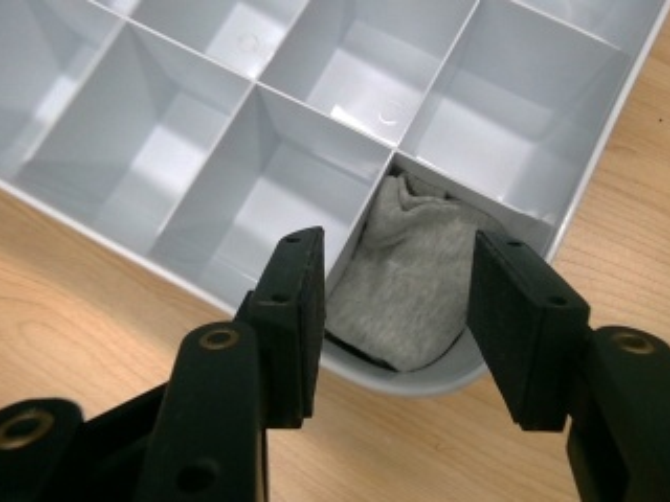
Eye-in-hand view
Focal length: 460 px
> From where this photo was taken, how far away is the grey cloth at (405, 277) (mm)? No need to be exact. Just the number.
187
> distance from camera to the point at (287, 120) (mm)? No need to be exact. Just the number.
202
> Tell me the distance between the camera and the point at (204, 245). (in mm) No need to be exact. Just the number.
207
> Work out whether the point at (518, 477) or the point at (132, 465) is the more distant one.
point at (518, 477)
